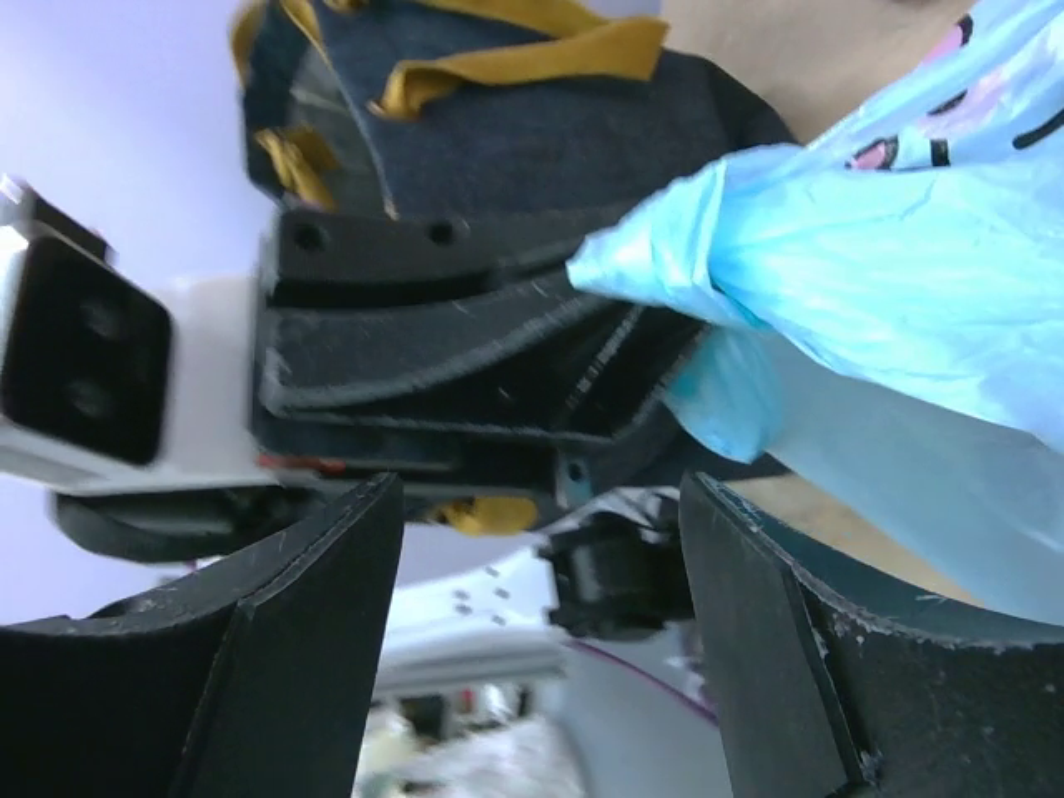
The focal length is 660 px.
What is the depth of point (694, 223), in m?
0.116
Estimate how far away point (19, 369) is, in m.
0.120
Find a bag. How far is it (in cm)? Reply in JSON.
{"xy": [429, 108], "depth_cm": 31.5}
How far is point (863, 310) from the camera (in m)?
0.098
